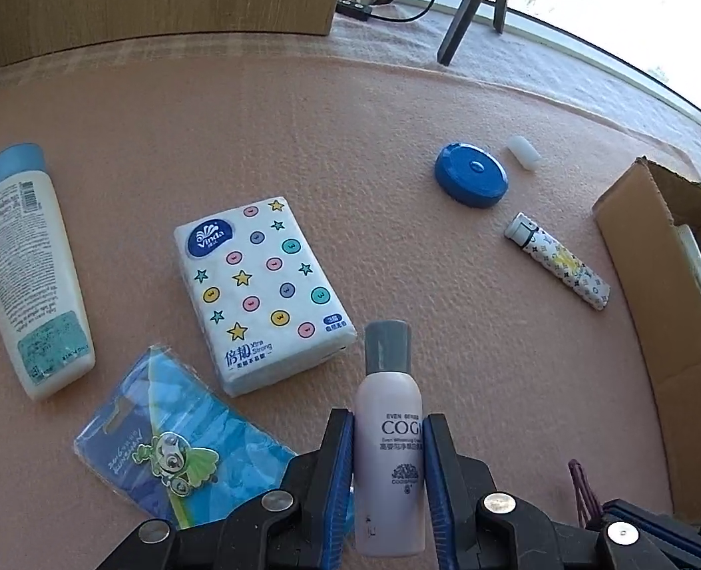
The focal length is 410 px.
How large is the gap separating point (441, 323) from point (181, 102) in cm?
22.3

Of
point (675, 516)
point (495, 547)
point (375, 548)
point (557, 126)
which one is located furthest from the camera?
point (557, 126)

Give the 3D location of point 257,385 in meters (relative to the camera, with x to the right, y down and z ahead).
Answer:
(-0.037, 0.039, 0.156)

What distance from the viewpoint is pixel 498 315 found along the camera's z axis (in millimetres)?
213

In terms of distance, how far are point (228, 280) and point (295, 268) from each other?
0.090 feet

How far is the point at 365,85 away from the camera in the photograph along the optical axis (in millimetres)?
296

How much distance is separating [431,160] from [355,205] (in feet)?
0.245

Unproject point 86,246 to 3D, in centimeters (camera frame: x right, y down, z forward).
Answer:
(-13.6, -2.2, 17.9)

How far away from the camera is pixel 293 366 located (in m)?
0.158

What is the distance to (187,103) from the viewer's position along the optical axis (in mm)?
246

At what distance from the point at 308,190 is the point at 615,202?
223 millimetres

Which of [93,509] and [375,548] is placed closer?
[375,548]

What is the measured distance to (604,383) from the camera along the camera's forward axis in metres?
0.206

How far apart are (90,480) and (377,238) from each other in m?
0.183

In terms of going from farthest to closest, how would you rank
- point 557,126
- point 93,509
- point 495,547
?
1. point 557,126
2. point 93,509
3. point 495,547

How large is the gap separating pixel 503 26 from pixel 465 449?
0.523 meters

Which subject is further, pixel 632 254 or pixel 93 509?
pixel 632 254

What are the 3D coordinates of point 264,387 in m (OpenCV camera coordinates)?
(-0.037, 0.043, 0.167)

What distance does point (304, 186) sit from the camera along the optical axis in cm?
22.7

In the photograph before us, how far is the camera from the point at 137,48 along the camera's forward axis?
0.274m

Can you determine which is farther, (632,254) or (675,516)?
(632,254)

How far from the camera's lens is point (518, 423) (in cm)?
18.3

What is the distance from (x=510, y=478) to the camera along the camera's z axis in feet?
0.548
